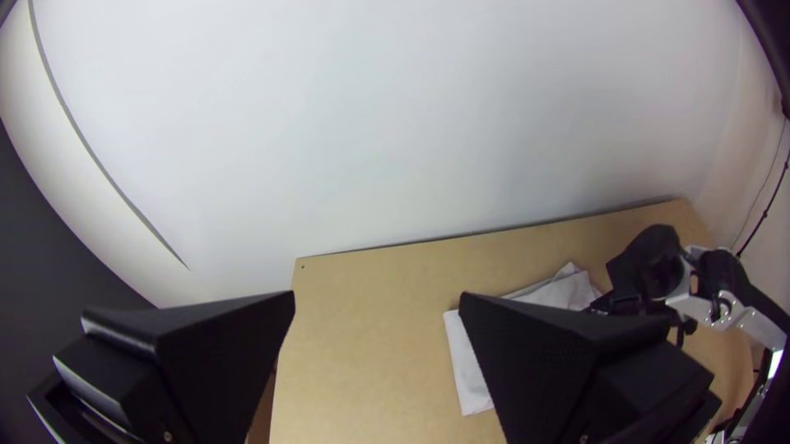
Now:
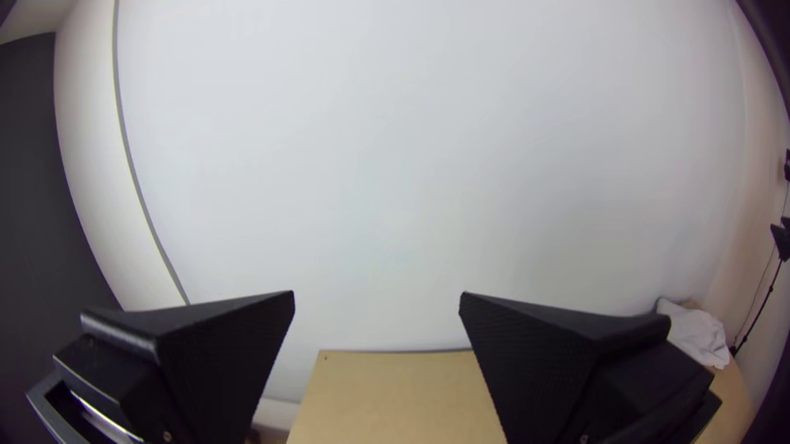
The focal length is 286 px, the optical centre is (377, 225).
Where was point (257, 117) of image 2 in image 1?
[178, 43]
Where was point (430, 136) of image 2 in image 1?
[361, 13]
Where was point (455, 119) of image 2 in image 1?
out of view
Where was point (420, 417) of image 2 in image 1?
[403, 317]
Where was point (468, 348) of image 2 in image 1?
[447, 238]
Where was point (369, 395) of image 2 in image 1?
[350, 298]
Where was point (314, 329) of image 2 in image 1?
[286, 238]
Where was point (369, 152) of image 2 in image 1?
[295, 43]
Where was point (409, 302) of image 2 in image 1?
[374, 194]
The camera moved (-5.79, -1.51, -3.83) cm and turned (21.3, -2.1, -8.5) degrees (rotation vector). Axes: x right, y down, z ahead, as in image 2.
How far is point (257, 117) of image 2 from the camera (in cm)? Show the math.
Same point in image 1: (178, 43)
Lens distortion: too large to triangulate
Estimated depth ≈ 42.7 cm
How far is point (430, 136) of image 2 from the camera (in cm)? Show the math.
Same point in image 1: (361, 13)
Lens distortion: too large to triangulate
Estimated depth ≈ 41.5 cm
